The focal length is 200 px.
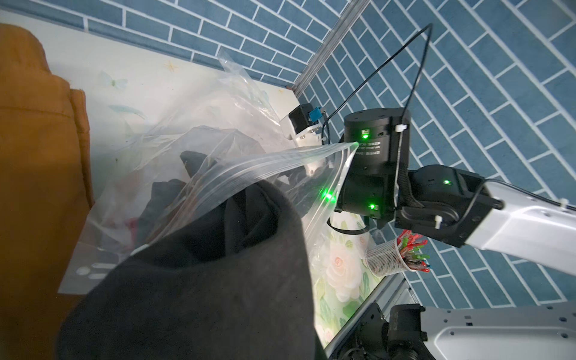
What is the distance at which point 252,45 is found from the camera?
607 millimetres

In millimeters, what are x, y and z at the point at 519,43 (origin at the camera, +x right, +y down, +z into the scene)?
(510, -301, 434)

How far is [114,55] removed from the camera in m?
0.40

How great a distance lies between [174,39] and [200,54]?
0.07 m

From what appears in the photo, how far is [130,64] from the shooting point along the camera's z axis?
1.371 ft

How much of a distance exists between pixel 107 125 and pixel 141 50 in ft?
0.72

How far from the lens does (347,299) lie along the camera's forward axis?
0.48 m

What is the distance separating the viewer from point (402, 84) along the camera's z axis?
23.53 inches

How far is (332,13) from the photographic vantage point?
63.7 cm

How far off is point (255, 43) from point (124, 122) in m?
0.44

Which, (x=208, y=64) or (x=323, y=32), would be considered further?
(x=323, y=32)

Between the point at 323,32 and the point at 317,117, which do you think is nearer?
the point at 317,117

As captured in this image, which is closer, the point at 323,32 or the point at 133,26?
the point at 133,26

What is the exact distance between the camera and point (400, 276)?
0.66 meters

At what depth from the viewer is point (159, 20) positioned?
17.92 inches

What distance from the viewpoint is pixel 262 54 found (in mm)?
647

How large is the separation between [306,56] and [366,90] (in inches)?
9.93

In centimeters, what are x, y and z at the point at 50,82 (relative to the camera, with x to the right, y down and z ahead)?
(-21.4, -9.7, 18.7)

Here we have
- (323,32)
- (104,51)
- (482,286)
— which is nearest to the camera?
(104,51)

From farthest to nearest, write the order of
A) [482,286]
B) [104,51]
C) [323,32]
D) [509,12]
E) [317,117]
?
[323,32] → [482,286] → [509,12] → [104,51] → [317,117]

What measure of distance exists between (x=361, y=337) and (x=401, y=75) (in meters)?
0.66

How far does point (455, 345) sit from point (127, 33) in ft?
2.71

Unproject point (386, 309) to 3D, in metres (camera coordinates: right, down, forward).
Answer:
(0.283, 0.295, 0.544)
